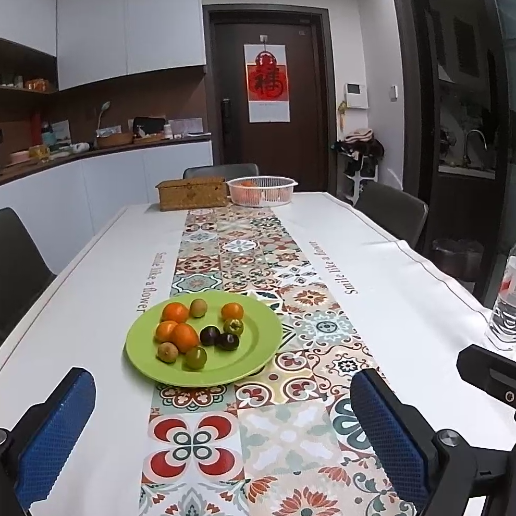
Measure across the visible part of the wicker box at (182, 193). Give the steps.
Physical size ~ 25.1 cm
Opposite edges: (159, 196), (226, 190)
Apparent size = sqrt((226 - 159)**2 + (196 - 190)**2) = 67 px
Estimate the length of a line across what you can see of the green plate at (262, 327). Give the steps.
Physical size ~ 22.0 cm
Opposite edges: (125, 350), (281, 329)
Apparent size = sqrt((281 - 125)**2 + (350 - 329)**2) = 157 px
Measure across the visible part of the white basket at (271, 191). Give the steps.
Physical size ~ 23.5 cm
Opposite edges: (230, 193), (293, 189)
Apparent size = sqrt((293 - 230)**2 + (193 - 189)**2) = 63 px
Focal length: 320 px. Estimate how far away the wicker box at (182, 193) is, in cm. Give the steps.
Depth = focal length * physical size / apparent size = 320 * 25.1 / 67 = 119.9 cm
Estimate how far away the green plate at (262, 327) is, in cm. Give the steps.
Depth = focal length * physical size / apparent size = 320 * 22.0 / 157 = 44.8 cm
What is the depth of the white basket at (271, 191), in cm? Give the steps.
Depth = focal length * physical size / apparent size = 320 * 23.5 / 63 = 119.4 cm
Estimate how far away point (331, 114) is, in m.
2.164
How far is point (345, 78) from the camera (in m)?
2.019
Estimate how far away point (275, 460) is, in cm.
27.8
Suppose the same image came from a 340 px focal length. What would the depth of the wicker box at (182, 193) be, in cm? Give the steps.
Depth = focal length * physical size / apparent size = 340 * 25.1 / 67 = 127.4 cm
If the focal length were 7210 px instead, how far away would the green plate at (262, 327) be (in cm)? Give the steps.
Depth = focal length * physical size / apparent size = 7210 * 22.0 / 157 = 1010.3 cm
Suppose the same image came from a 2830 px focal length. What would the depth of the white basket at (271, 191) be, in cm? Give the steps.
Depth = focal length * physical size / apparent size = 2830 * 23.5 / 63 = 1055.6 cm
